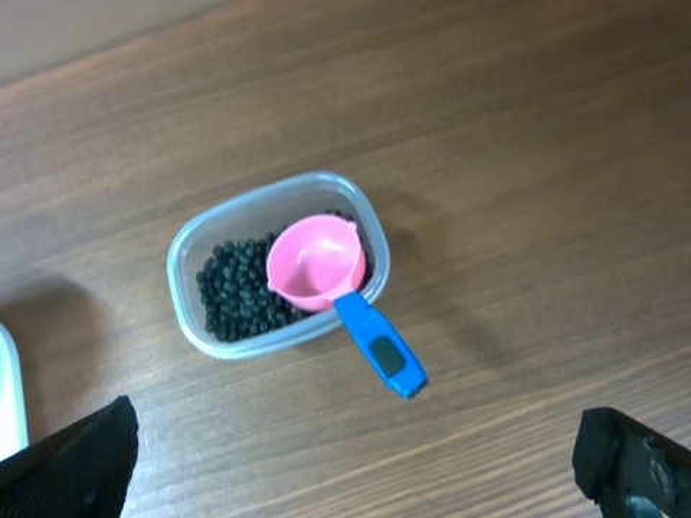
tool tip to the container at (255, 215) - 30.1 cm
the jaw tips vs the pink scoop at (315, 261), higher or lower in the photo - Lower
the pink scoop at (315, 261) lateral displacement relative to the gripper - Left by 3.9 cm
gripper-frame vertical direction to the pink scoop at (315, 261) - Down
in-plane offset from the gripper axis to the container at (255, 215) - Left by 8.9 cm, then down by 5.3 cm
